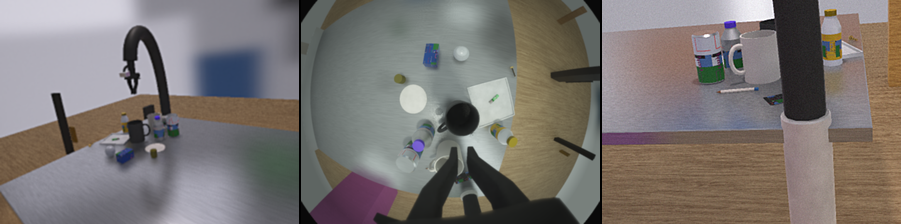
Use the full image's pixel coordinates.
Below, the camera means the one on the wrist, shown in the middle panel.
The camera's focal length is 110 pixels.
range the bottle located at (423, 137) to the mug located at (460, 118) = 15.2 centimeters
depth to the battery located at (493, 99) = 35.5 centimeters
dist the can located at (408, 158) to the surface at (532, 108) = 160.5 centimeters
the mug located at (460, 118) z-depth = 37.2 centimeters
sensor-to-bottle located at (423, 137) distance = 27.3 centimeters
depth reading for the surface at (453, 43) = 33.5 centimeters
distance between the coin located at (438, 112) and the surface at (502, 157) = 33.7 centimeters
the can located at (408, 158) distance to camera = 26.5 centimeters
